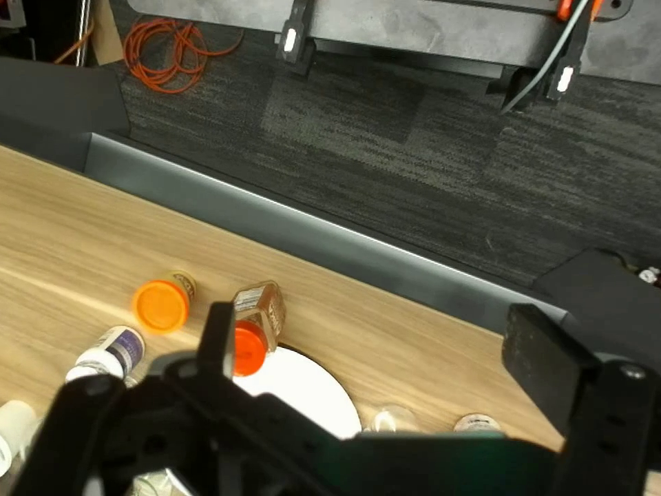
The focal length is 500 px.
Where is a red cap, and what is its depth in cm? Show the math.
Position in the image: (250, 342)
Opposite edges: (250, 374), (252, 322)
Apparent size = √((252 - 250)² + (374 - 322)²) = 52 px
Actual size ≈ 4.0 cm
Distance from the camera = focal length · actual size / apparent size = 500 · 4.0 / 52 = 38.5 cm
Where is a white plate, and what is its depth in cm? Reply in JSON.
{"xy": [290, 376], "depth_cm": 49.6}
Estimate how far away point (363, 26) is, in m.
0.466
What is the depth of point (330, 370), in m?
0.508
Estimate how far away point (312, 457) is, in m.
0.082
